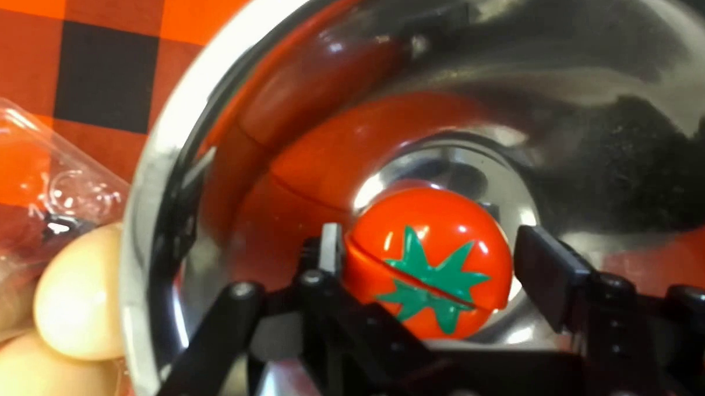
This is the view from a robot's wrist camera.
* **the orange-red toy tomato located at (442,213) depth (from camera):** 13.9 cm.
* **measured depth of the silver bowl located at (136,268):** 11.6 cm.
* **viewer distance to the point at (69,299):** 13.2 cm.
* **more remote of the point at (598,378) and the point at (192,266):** The point at (192,266).
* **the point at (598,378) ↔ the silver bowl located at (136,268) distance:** 11.1 cm.
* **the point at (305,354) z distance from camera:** 12.0 cm.
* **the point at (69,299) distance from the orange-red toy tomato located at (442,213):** 12.0 cm.
